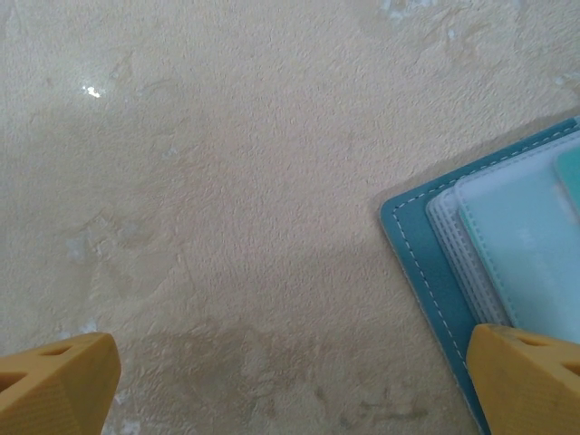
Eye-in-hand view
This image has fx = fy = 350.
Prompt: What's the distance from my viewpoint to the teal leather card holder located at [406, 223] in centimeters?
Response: 9.9 centimeters

